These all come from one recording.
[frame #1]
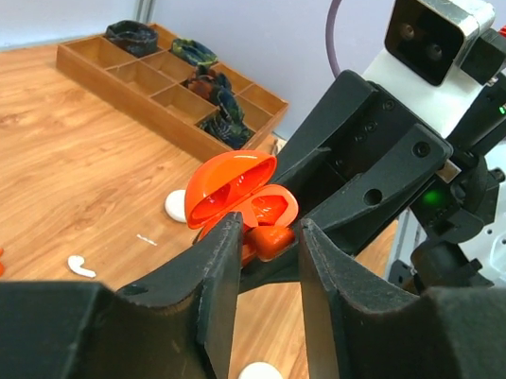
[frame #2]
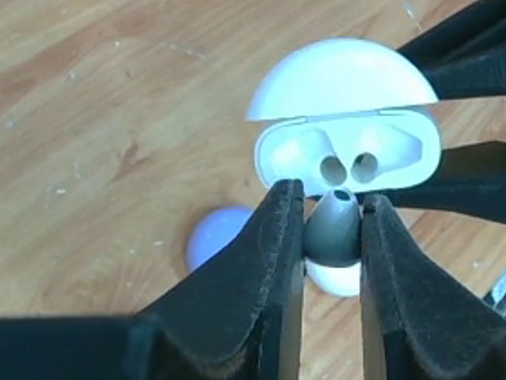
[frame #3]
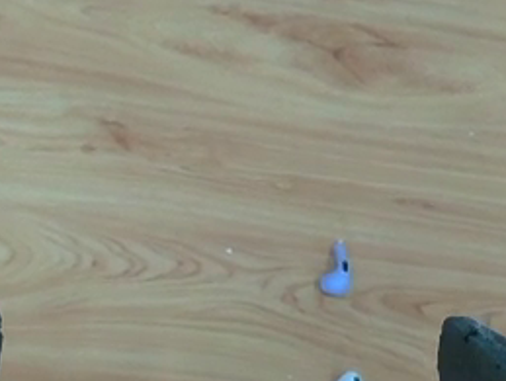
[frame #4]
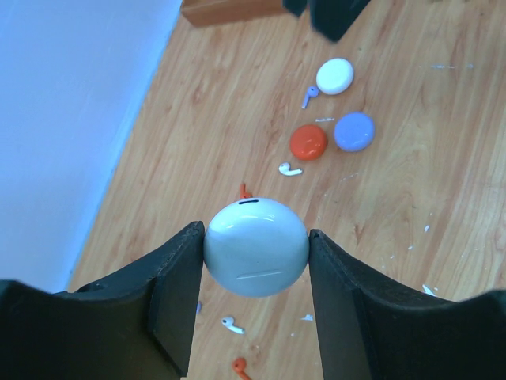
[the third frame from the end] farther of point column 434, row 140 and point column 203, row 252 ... point column 203, row 252
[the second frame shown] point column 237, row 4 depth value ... 40.9 cm
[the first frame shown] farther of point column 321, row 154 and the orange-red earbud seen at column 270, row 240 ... point column 321, row 154
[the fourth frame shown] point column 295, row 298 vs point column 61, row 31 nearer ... point column 295, row 298
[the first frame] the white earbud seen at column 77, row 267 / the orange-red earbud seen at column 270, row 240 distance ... 31.7 cm
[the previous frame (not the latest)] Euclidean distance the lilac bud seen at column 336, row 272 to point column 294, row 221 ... 4.1 cm
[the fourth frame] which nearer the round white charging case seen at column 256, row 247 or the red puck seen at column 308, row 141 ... the round white charging case
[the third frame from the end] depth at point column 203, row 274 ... 9.8 cm
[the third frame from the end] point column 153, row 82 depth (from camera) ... 38.3 cm
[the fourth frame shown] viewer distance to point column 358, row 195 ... 36.8 cm
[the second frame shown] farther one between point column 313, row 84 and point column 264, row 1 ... point column 264, row 1
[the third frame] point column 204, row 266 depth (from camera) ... 42.1 cm
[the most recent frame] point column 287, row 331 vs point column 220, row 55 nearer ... point column 287, row 331
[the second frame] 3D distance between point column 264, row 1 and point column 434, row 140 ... 26.4 cm
